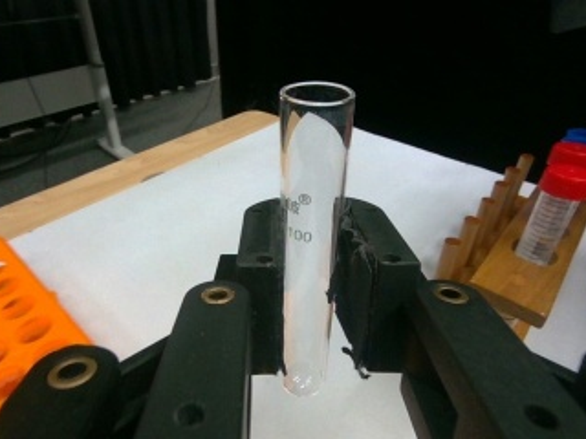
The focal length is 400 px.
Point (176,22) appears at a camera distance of 224.7 centimeters.
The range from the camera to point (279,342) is 8.5 centimeters.
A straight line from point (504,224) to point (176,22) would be 236.7 centimeters long.
